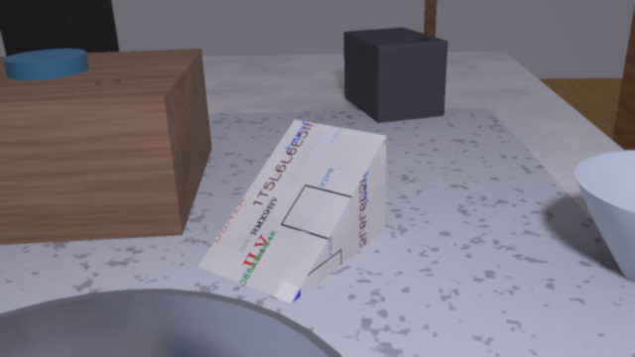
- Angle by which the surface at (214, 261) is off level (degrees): 33 degrees
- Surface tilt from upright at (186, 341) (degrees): 25 degrees
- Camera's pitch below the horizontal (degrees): 22 degrees
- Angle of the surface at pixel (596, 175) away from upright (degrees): 27 degrees
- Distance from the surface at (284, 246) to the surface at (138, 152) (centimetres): 9.3 centimetres
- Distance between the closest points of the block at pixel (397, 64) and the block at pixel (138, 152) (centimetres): 14.7 centimetres
